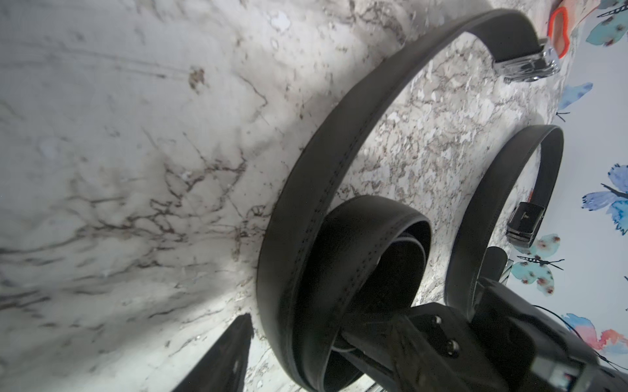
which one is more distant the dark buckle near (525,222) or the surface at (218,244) dark buckle near (525,222)
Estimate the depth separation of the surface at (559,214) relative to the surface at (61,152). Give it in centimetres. 48.9
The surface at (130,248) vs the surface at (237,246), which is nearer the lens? surface at (130,248)
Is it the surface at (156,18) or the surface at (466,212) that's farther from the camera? surface at (466,212)
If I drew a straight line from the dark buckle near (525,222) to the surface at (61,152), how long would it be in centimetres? 64.9
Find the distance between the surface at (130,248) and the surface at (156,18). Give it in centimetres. 7.3
